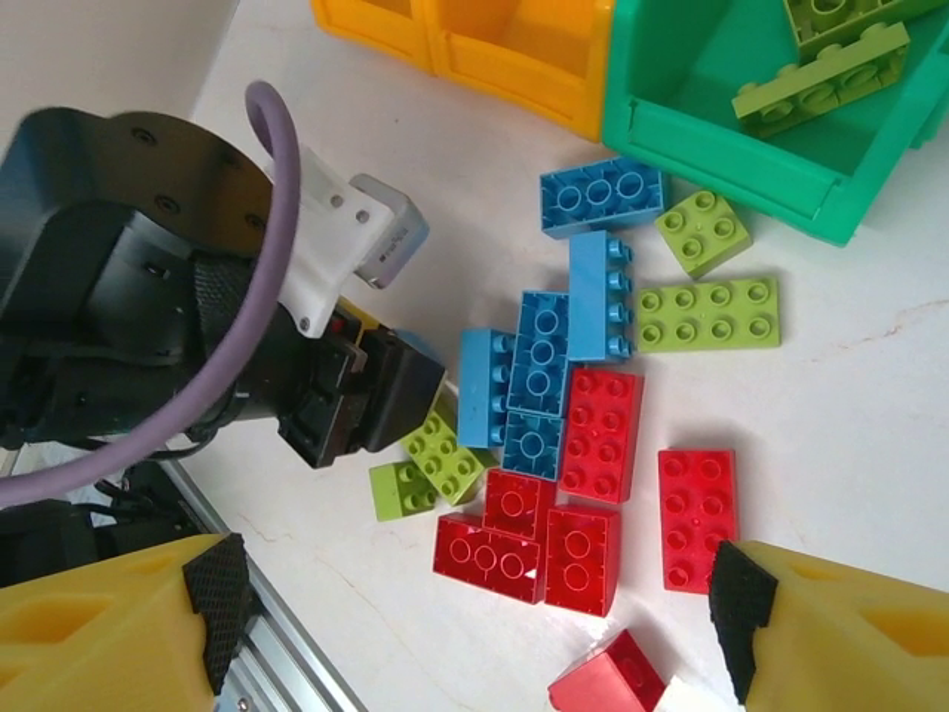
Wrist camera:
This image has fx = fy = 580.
If the camera pans left, will the lime green lego near x=709, y=315 drift toward the middle of the frame?
A: no
B: yes
A

Of the right or left border of the picture, which does the lime green lego near x=709, y=315 sit nearer to?
A: right
B: left
A

If the photo is trimmed a little at a time from the top, which of the lime brick near x=845, y=74 or the lime green lego near x=709, y=315 gets cut off first?
A: the lime green lego
B: the lime brick
B

Would it be wrong to say the gripper is to the left of the lime brick near x=845, y=74 in the wrist camera image?
A: yes
B: no
B

